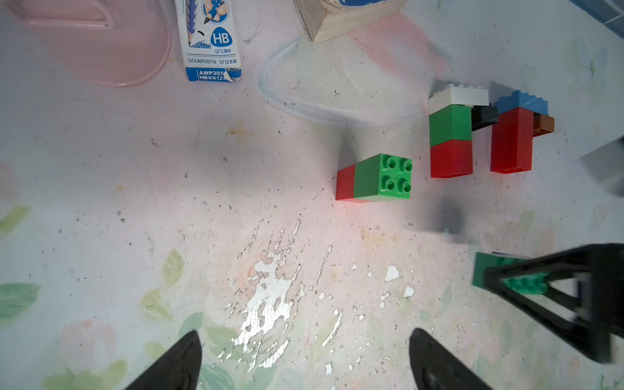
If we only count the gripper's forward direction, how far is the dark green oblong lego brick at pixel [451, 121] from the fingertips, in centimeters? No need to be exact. 21 cm
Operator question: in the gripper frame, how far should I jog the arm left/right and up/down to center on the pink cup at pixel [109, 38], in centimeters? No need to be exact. 12 cm left, then 12 cm up
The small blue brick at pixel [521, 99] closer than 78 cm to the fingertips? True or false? True
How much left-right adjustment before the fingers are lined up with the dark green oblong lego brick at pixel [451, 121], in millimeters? 175 mm right
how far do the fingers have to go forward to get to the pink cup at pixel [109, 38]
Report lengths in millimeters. 109 mm
